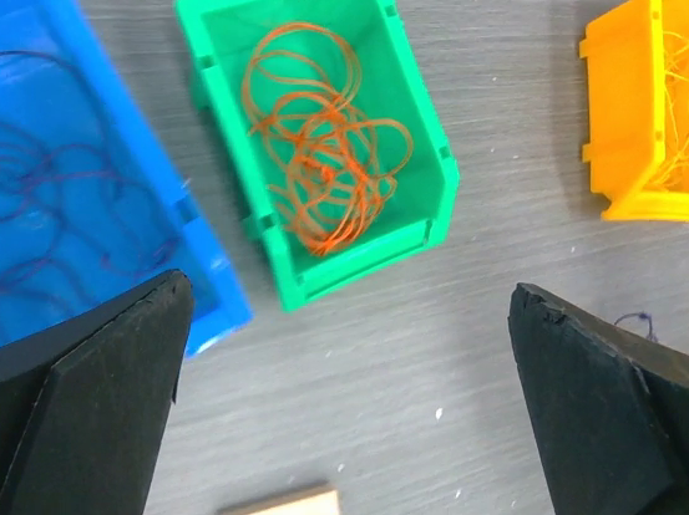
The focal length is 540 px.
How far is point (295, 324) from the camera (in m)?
0.36
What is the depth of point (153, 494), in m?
0.33
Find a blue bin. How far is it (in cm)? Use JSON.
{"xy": [75, 37], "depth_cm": 22.8}
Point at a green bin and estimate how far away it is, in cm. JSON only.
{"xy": [201, 75], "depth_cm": 27.8}
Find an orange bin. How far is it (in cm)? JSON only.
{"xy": [611, 112], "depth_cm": 42.6}
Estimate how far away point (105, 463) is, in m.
0.10
